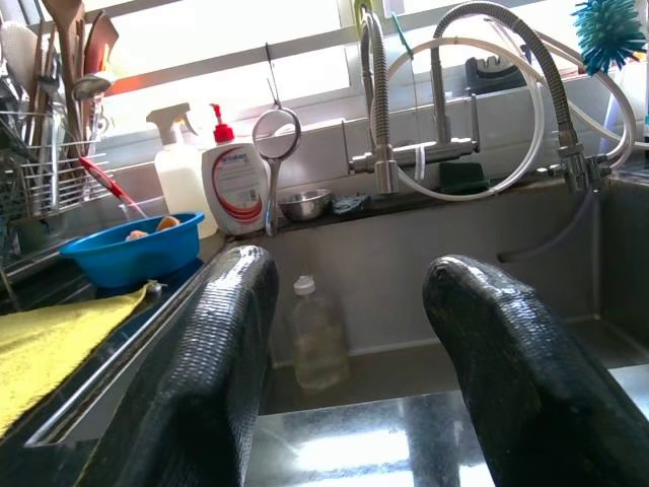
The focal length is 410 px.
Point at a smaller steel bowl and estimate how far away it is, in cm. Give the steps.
Position in the image: (307, 205)
Endpoints: (282, 211), (331, 199)
Size in pixels = sqrt((331 - 282)^2 + (211 - 199)^2) = 50 px
Real size ≈ 7.7 cm
Distance from the camera = focal length * real size / size in pixels = 410 * 7.7 / 50 = 63.1 cm
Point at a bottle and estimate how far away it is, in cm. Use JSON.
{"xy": [176, 162], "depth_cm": 61.4}
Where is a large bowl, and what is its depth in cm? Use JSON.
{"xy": [114, 263], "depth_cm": 43.7}
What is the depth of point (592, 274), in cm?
61.0
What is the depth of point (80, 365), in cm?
29.3
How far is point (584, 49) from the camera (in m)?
0.449
